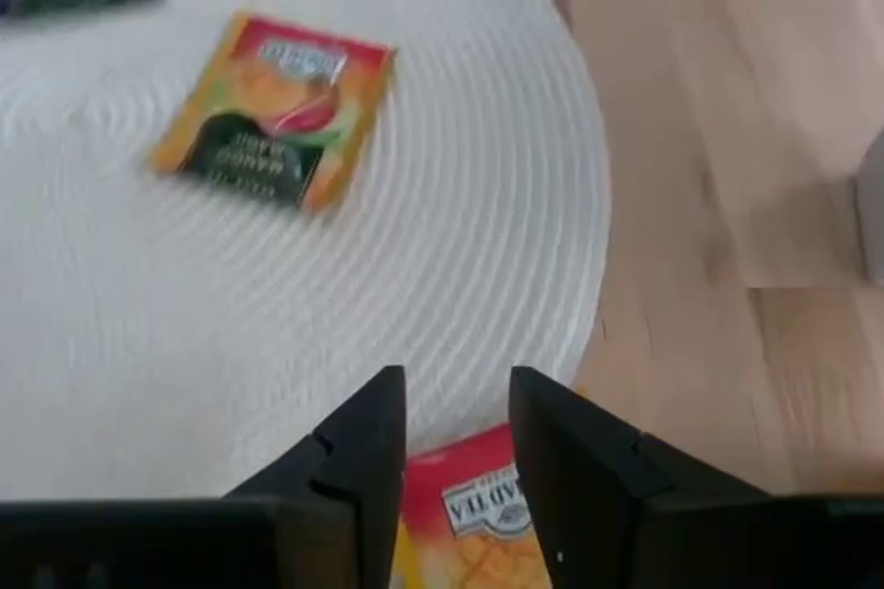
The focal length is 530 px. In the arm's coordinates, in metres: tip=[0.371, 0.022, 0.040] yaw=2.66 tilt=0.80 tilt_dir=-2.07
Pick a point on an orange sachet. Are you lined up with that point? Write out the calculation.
Orange sachet: pixel (473, 516)
Spot straight below the gripper: (447, 430)
Gap right in the image ≈ 0.006 m
Gap up in the image ≈ -0.023 m
Image right, in the arm's axes = (cos(yaw), sin(yaw)) = (cos(2.66), sin(2.66)) = (-0.886, 0.463)
Image up, in the arm's axes = (-sin(yaw), cos(yaw)) = (-0.463, -0.886)
Move = gap right × image right + gap up × image up = 0.006 × (-0.886, 0.463) + (-0.023) × (-0.463, -0.886) = (0.005, 0.023) m
New position = tip + move = (0.371, 0.022) + (0.005, 0.023) = (0.376, 0.045) m
Distance to move = √(0.005² + 0.023²) = 0.024 m
Lined up (within 0.02 m)? 0.024 ≥ 0.02, so no
